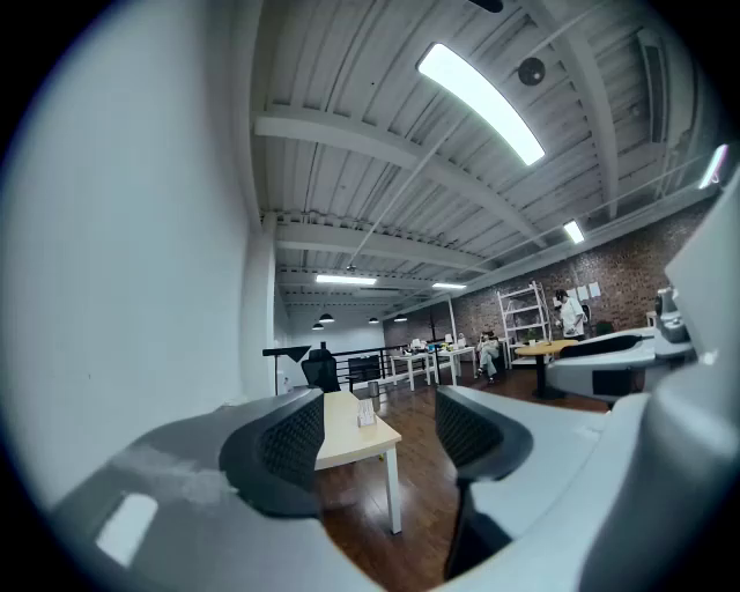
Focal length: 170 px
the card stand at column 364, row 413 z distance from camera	0.9 m
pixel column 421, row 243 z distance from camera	3.2 m
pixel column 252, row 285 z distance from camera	1.7 m
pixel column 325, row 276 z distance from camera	3.0 m
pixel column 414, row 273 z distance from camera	4.9 m
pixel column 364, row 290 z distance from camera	4.8 m
